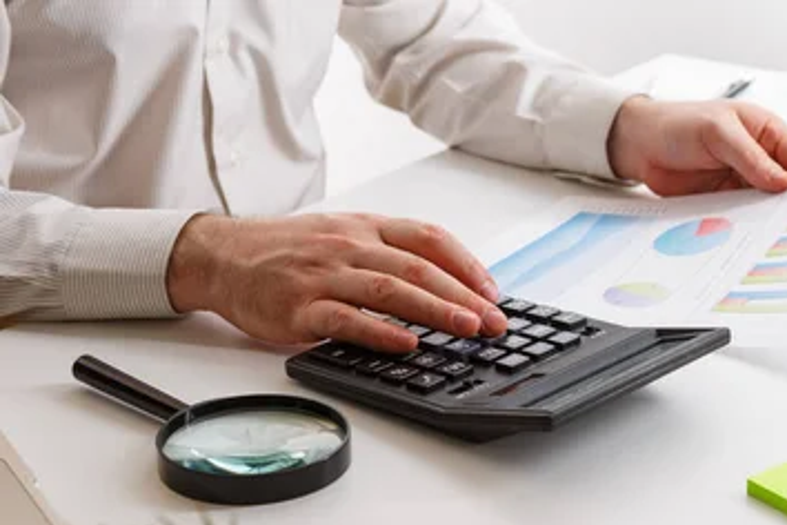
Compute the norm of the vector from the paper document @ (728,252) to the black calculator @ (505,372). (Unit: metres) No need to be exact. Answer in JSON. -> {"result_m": 0.20}
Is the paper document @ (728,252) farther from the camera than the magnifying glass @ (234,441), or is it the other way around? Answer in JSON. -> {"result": "paper document"}
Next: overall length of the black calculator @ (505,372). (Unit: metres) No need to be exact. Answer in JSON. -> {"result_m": 0.21}
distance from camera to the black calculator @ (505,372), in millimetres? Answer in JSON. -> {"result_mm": 1047}
